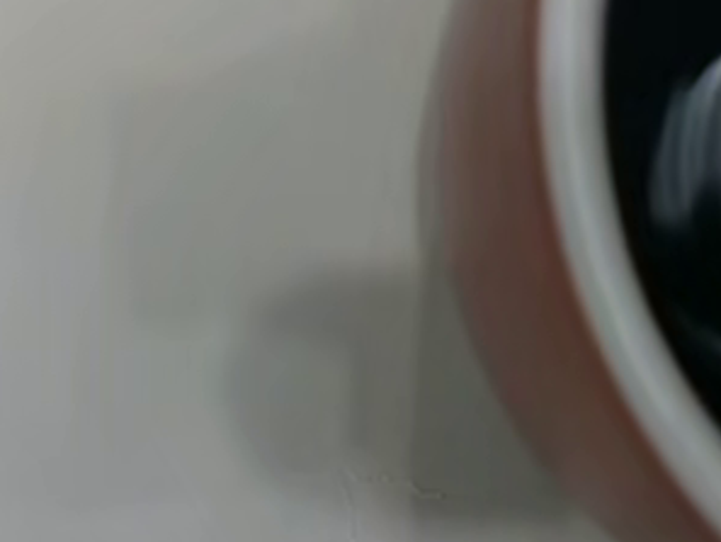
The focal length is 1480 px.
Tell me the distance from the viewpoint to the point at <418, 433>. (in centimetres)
17.8 cm.
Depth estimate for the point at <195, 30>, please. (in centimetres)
18.2 cm.
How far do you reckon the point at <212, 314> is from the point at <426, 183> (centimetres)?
3.0 cm.
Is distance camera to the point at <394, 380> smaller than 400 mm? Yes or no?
Yes.
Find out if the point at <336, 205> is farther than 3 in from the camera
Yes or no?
Yes.
